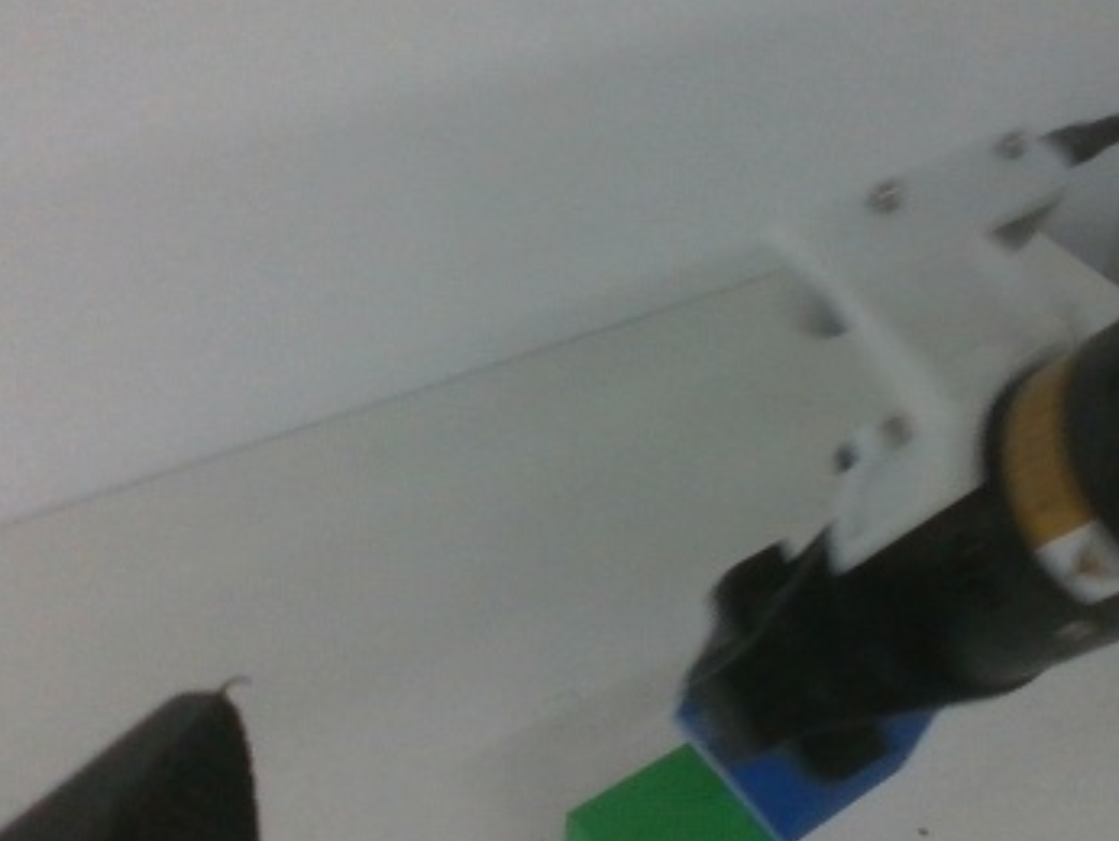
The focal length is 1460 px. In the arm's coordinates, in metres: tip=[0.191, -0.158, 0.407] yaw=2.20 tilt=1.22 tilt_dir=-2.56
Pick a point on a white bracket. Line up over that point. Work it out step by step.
White bracket: pixel (965, 308)
Going straight down, the gripper lands: below the image
Error right in the image ~ 0.067 m
Error up in the image ~ 0.164 m
Image right, in the arm's axes = (cos(yaw), sin(yaw)) = (cos(2.20), sin(2.20)) = (-0.589, 0.808)
Image up, in the arm's axes = (-sin(yaw), cos(yaw)) = (-0.808, -0.589)
Move = error right * image right + error up * image up = 0.067 * (-0.589, 0.808) + 0.164 * (-0.808, -0.589) = (-0.172, -0.042) m
Target = tip + move = (0.191, -0.158) + (-0.172, -0.042) = (0.019, -0.200) m
Length of the move = sqrt((-0.172)**2 + (-0.042)**2) = 0.177 m
Already lined up (within 0.02 m)? 0.177 >= 0.02, so no
